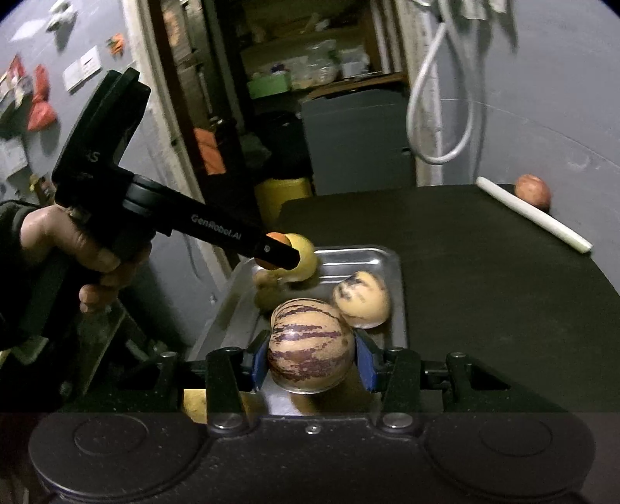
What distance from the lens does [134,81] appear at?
0.12 metres

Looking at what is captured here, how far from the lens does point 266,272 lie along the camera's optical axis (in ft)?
1.09

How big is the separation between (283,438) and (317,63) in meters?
2.08

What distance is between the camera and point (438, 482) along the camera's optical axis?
3.6 centimetres

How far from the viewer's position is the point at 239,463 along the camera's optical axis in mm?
42

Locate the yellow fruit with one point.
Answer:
(304, 259)

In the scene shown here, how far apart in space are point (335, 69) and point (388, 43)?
15.89 inches

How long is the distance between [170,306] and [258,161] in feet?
3.20

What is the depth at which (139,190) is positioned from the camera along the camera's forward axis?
0.446 feet

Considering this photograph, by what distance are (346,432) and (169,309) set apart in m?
1.25

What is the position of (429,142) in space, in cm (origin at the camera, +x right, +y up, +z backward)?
(31.0, 33.5, -68.9)

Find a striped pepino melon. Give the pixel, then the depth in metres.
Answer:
[310, 344], 0.119 metres

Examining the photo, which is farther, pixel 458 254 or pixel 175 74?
pixel 175 74

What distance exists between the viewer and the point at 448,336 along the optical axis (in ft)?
0.82

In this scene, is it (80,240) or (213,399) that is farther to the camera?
(80,240)

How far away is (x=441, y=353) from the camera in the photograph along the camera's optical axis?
0.780 ft

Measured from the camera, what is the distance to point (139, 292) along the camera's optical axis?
42.09 inches

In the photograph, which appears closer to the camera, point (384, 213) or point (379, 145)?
point (384, 213)

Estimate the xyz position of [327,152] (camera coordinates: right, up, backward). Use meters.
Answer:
(0.052, 0.455, -1.099)
